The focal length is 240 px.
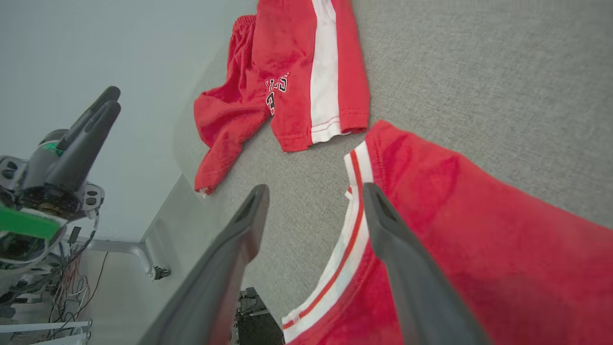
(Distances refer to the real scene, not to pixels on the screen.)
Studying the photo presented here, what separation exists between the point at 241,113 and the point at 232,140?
0.109 feet

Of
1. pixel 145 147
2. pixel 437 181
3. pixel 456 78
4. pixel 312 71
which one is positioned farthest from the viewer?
pixel 145 147

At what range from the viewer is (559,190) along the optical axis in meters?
0.115

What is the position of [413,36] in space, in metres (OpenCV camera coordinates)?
(0.091, -0.114, 0.197)

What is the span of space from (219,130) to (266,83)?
0.273ft

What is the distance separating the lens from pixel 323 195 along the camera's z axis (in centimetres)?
20.1

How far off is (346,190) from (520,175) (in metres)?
0.107

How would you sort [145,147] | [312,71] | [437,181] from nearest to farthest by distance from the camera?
[437,181] → [312,71] → [145,147]

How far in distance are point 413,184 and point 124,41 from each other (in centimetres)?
84.6

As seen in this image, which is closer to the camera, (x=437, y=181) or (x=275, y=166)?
(x=437, y=181)

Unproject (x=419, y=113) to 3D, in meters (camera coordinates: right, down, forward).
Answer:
(0.083, -0.042, 0.172)

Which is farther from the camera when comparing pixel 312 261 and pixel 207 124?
pixel 207 124

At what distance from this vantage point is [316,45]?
244mm

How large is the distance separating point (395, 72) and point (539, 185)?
0.415ft

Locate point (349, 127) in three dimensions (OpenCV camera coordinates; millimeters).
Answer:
(35, -35, 188)

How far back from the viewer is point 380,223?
0.270 feet

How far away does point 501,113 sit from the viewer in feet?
0.464

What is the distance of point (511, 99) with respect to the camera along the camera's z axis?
5.54 inches

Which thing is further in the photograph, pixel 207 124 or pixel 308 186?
pixel 207 124

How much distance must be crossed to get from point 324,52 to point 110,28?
713 mm

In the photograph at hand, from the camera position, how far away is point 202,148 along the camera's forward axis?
364 millimetres

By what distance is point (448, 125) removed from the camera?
157mm

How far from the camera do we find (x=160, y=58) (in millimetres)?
693
